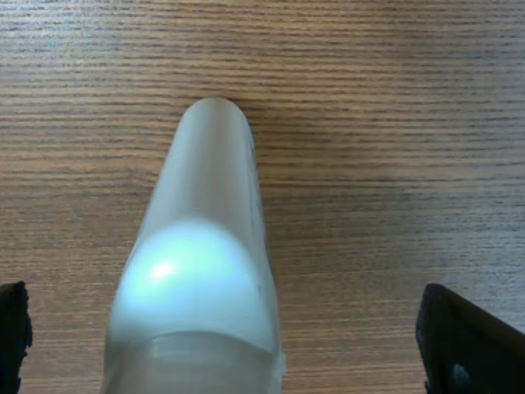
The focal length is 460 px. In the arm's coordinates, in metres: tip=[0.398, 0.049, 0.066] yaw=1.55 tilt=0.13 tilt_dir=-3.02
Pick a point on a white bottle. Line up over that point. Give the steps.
White bottle: pixel (192, 345)
Going straight down, the gripper lands at: (228, 169)
Error right in the picture: about -0.003 m
Error up in the picture: about 0.011 m, ignoring height (the point only appears below the landing spot because of the viewpoint)
Picture right, in the arm's axes = (cos(yaw), sin(yaw)) = (cos(1.55), sin(1.55)) = (0.021, 1.000)
Picture up, in the arm's axes = (-sin(yaw), cos(yaw)) = (-1.000, 0.021)
Move = error right * picture right + error up * picture up = -0.003 * (0.021, 1.000) + 0.011 * (-1.000, 0.021) = (-0.011, -0.003) m
New position = tip + move = (0.398, 0.049) + (-0.011, -0.003) = (0.387, 0.046) m
Distance to move = sqrt((-0.011)^2 + (-0.003)^2) = 0.011 m
Already lined up (within 0.02 m)? 0.011 < 0.02, so yes
